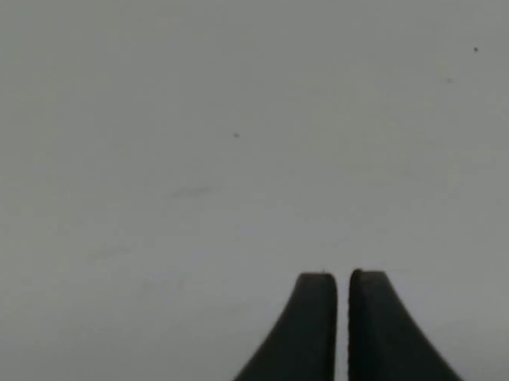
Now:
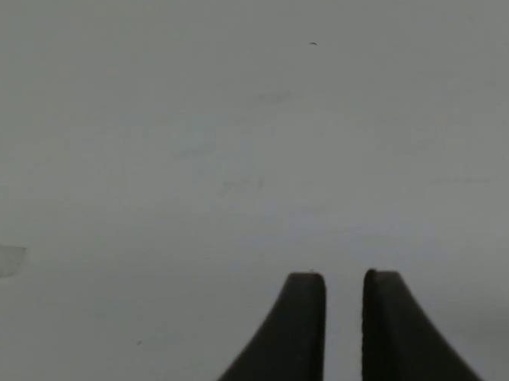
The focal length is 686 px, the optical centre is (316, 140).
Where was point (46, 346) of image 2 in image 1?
out of view
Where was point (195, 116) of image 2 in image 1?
[116, 213]
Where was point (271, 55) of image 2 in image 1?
[195, 147]
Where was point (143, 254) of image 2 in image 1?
[59, 363]
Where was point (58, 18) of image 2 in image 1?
out of view
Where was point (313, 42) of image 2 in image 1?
[237, 134]
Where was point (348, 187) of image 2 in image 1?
[271, 283]
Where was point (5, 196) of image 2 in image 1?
out of view
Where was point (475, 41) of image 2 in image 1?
[392, 130]
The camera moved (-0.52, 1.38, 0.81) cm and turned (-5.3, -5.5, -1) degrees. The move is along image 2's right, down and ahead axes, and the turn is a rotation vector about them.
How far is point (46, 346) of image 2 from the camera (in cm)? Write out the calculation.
Same point in image 1: out of view, so can't triangulate
Depth by eye ~ 23.3 cm
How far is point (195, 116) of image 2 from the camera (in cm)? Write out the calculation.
Same point in image 1: (116, 213)
Lens distortion: small
Corrected for the turn = (116, 213) rotated by (5.3, 5.5, 1) degrees = (186, 145)
Shift in y = 145 - 116 = 29 px
Pixels from centre = 145 - 140 = 5 px
Depth = (focal length * move down - pixels from centre * move ahead) / shift = (686 * 1.38 - 5 * 0.81) / 29 = (946.68 - 4.05) / 29 = 942.63 / 29 = 32.5 cm
